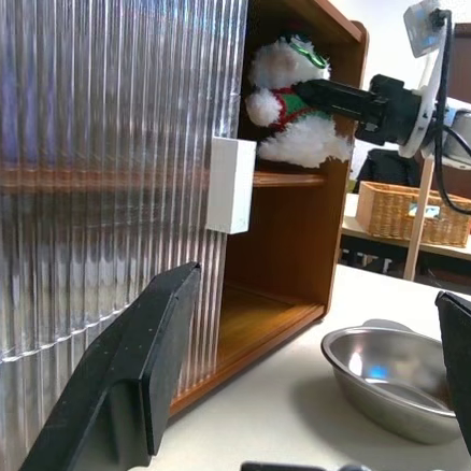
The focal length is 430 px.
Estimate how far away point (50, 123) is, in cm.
17.6
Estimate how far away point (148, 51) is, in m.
0.211
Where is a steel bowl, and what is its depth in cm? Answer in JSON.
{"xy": [388, 370], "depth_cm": 39.6}
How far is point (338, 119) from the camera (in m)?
0.411
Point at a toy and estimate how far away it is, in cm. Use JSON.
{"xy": [305, 140], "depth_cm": 40.0}
